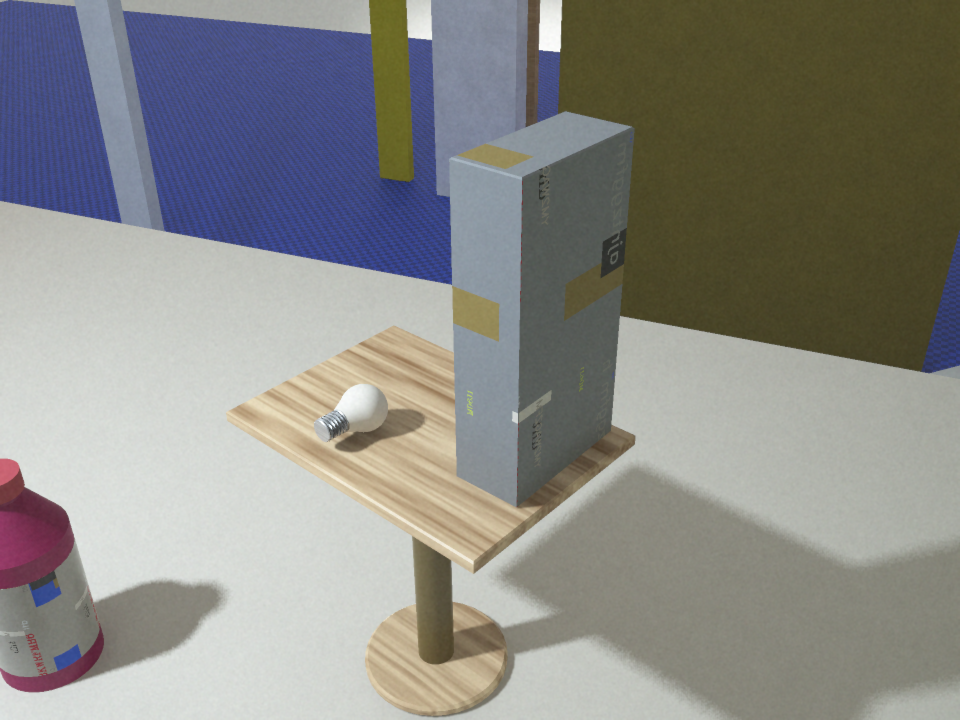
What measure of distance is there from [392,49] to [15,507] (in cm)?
275.4

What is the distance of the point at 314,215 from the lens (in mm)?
3095

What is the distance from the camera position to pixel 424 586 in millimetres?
606

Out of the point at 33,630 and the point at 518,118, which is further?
the point at 518,118

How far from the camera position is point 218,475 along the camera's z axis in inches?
32.62

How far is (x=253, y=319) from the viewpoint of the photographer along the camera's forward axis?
1064mm

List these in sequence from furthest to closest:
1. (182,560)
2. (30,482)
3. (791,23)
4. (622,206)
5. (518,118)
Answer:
(518,118), (791,23), (30,482), (182,560), (622,206)

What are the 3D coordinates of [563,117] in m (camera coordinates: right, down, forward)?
(0.040, -0.117, 0.467)

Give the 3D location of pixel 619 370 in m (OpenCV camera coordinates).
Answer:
(0.140, 0.010, 0.969)

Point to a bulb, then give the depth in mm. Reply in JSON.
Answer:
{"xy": [354, 413], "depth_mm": 529}

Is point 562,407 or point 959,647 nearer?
point 562,407

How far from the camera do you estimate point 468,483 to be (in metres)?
0.51

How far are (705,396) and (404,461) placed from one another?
0.48 meters

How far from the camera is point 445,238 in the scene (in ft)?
9.63

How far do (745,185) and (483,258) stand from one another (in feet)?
6.16

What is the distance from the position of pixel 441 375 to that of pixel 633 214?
70.86 inches

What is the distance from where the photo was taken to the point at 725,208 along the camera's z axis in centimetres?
222.2

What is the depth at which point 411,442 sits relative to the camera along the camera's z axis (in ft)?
1.77
